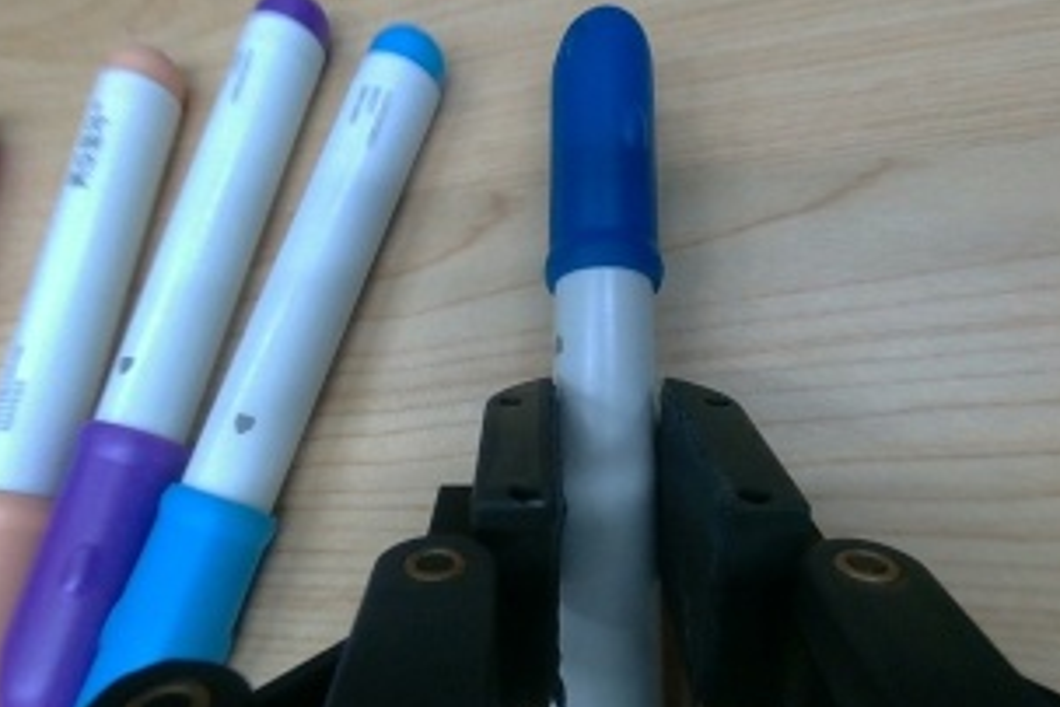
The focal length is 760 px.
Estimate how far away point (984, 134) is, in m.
0.124
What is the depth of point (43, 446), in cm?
12.5
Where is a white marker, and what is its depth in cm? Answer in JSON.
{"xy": [173, 617], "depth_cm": 11.1}
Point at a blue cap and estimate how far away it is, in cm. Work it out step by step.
Location: (599, 71)
Endpoints: (553, 149), (651, 146)
Size in the image = sqrt((651 - 553)^2 + (149 - 146)^2) = 98 px
True size ≈ 1.3 cm
Distance = focal length * true size / size in the image = 760 * 1.3 / 98 = 10.1 cm
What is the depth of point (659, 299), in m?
0.126
